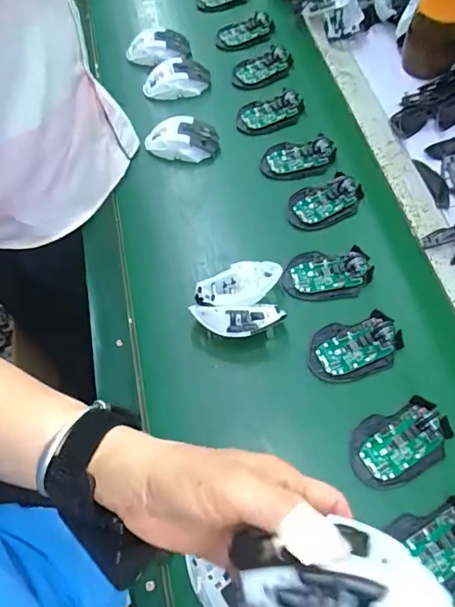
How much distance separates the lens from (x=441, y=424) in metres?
0.524

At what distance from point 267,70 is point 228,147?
19.9cm

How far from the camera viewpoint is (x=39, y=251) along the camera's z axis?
2.159 feet

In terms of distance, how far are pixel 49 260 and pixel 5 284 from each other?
0.348ft

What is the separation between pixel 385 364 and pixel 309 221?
0.750 feet

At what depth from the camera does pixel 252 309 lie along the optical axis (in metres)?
0.560

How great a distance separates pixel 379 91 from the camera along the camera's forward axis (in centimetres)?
81.0

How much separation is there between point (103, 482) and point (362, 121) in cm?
72.1

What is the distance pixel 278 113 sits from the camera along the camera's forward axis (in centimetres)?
78.9

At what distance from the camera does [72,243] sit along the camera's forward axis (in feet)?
2.198

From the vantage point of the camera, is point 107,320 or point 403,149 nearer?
point 107,320

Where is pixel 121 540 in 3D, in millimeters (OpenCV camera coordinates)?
(-62, 140, 283)

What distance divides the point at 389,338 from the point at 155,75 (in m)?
0.585

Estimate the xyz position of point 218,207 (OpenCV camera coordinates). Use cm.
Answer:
(-1.3, -14.1, 70.0)

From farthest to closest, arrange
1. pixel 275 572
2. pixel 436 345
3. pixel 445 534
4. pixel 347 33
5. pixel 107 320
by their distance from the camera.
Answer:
pixel 347 33
pixel 436 345
pixel 107 320
pixel 445 534
pixel 275 572

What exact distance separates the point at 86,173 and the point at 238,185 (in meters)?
0.221

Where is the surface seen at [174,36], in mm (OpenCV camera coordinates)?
(-98, -491, 881)

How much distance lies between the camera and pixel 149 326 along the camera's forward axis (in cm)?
66.1

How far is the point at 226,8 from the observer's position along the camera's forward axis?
962 millimetres

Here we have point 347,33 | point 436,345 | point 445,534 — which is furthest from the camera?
point 347,33

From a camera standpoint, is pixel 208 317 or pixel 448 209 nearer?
pixel 208 317

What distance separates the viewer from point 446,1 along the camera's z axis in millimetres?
746

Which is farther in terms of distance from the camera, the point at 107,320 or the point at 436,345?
the point at 436,345
